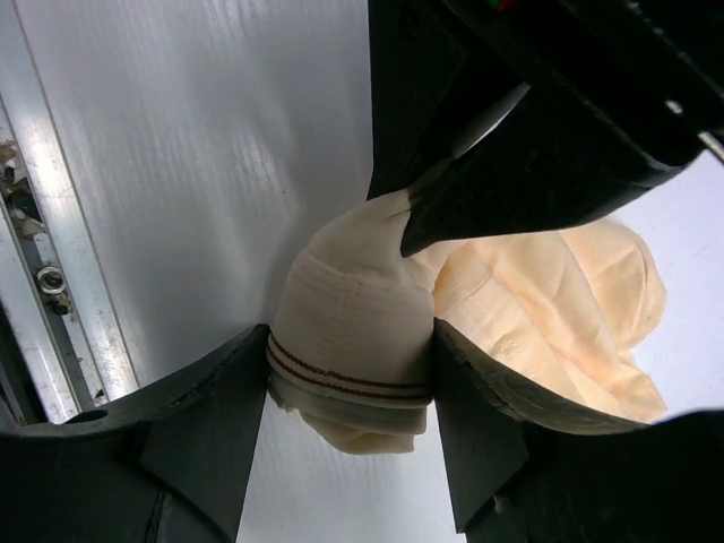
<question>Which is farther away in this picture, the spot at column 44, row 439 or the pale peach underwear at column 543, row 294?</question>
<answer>The pale peach underwear at column 543, row 294.</answer>
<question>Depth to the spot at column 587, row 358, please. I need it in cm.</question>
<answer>19.0cm.</answer>
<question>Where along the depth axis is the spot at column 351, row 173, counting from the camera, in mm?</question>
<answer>154mm.</answer>
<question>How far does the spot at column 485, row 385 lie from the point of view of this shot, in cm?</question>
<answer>8.9cm.</answer>
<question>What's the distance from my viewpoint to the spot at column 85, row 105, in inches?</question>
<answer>4.9in.</answer>
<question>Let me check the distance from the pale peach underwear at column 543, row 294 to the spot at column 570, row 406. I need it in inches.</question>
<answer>4.2in.</answer>
